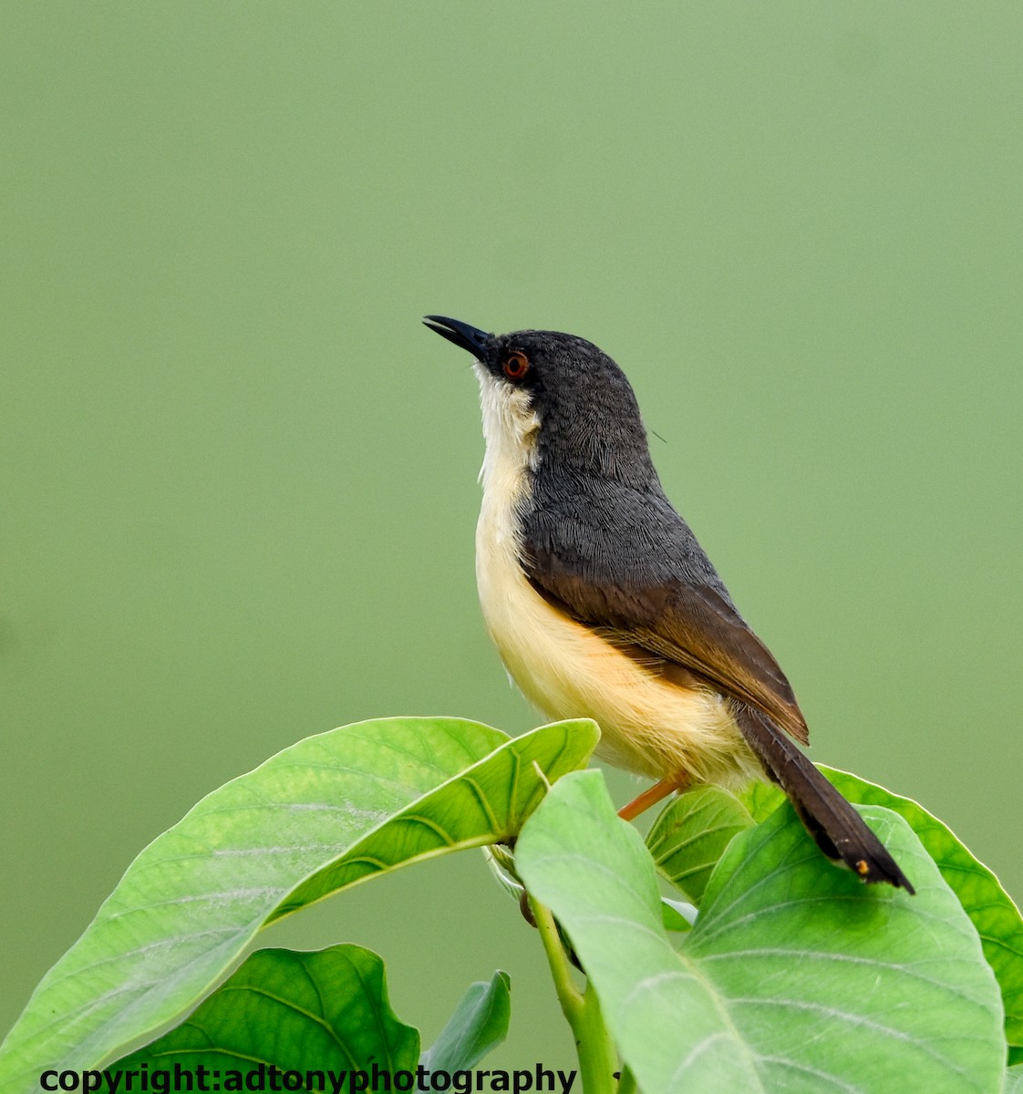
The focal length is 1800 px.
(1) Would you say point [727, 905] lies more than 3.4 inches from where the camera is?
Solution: Yes
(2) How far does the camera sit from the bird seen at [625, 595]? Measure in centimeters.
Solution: Depth: 27.7 centimeters.
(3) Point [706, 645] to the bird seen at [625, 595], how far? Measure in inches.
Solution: My estimate is 0.6 inches.
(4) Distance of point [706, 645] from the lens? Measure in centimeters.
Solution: Around 27.1 centimeters.
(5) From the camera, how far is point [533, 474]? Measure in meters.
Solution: Looks like 0.309 meters.
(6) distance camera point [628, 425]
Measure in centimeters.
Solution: Roughly 30.9 centimeters from the viewpoint.
